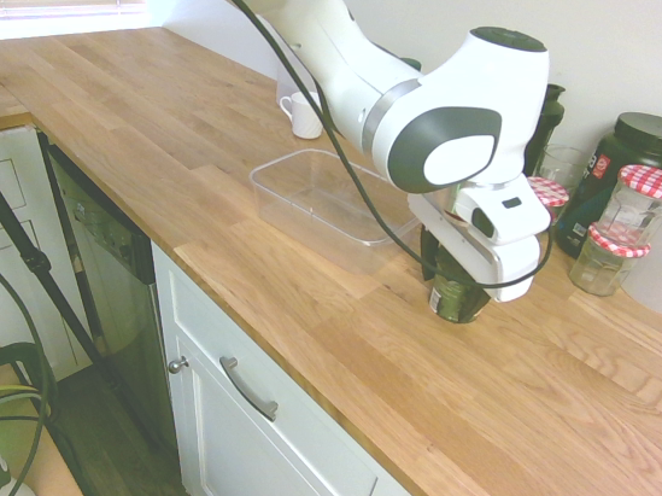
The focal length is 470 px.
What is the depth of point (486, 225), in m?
0.468
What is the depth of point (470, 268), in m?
0.540
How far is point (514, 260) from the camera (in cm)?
47.1
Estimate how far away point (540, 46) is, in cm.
39.4
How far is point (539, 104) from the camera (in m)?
0.423
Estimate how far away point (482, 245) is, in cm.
51.2
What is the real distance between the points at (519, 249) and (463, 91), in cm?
17.3
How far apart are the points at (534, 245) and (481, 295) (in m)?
0.101
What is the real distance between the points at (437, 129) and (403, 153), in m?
0.033
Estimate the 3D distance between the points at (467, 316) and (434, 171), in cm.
25.7
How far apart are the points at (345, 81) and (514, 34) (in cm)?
15.2
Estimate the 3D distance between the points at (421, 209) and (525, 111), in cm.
20.9
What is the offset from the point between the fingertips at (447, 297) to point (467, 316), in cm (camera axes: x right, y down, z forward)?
0.9, 1.9, -5.0
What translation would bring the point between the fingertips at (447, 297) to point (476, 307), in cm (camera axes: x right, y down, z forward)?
1.7, 0.6, -6.4
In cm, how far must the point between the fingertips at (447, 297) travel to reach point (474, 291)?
8.7
